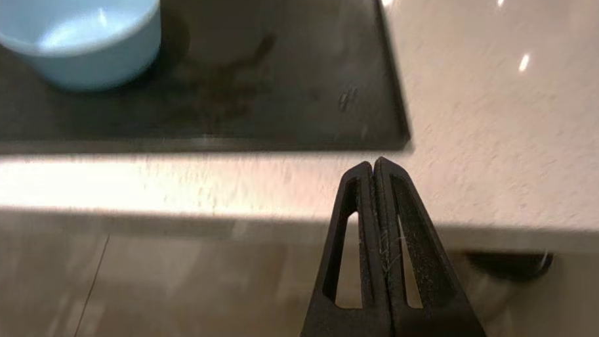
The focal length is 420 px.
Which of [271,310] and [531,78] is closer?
[531,78]

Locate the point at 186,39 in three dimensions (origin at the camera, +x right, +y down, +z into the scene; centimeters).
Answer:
(-9.2, -10.6, 36.5)

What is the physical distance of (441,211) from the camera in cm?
27.5

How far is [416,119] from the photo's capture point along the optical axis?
1.043 ft

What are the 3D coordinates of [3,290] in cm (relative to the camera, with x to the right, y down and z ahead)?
(-75.8, 31.6, 113.7)

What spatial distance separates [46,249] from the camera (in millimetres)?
1198

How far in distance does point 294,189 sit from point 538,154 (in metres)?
0.184

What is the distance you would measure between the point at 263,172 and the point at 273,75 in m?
0.089

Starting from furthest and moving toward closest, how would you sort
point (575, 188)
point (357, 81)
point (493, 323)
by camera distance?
point (493, 323)
point (357, 81)
point (575, 188)

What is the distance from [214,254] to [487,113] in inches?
38.63

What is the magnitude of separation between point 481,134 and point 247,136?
6.85 inches

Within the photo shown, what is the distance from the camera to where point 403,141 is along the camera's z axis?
0.305m

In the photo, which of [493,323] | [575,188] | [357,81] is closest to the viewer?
[575,188]

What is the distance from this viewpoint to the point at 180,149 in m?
0.305

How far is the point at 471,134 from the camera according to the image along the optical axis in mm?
309

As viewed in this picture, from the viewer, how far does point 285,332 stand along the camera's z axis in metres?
1.058

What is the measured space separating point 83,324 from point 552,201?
1130 mm

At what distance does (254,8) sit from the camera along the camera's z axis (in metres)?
0.387

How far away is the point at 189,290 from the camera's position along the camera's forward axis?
44.26 inches

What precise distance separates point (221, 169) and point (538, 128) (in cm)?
24.2

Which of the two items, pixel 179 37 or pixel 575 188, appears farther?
pixel 179 37

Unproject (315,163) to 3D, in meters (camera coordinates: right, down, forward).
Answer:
(0.012, -0.003, 0.297)

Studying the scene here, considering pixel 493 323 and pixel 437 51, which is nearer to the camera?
pixel 437 51
